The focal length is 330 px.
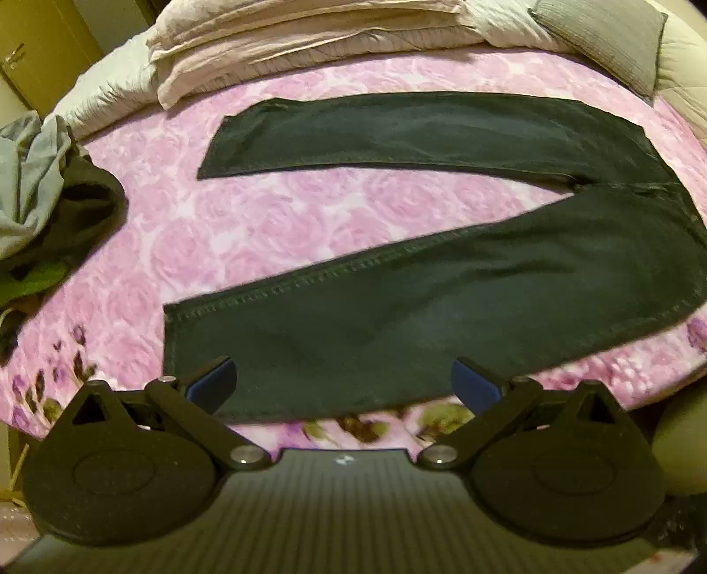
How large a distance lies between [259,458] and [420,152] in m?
0.517

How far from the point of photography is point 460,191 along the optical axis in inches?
17.78

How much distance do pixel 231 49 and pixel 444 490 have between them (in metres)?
0.782

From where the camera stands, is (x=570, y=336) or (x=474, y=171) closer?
(x=570, y=336)

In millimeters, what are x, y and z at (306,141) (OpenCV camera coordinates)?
(-78, -260, 522)

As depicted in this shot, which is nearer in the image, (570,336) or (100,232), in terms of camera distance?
(570,336)

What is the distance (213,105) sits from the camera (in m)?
0.604

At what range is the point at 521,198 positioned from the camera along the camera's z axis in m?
0.433

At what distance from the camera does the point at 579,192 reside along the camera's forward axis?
406mm

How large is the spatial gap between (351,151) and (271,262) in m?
0.228

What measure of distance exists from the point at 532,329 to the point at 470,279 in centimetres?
10.1

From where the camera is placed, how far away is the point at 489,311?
369mm

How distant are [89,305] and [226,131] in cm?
41.9

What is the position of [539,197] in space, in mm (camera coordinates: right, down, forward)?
(290, -145, 429)

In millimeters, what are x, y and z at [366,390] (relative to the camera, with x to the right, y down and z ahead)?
(17, 111, 352)

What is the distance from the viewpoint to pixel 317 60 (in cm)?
59.3

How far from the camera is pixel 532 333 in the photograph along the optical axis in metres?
0.349

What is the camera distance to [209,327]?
402 mm

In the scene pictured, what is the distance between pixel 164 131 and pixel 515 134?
746mm

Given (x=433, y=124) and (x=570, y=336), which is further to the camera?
(x=433, y=124)

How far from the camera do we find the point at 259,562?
35 millimetres
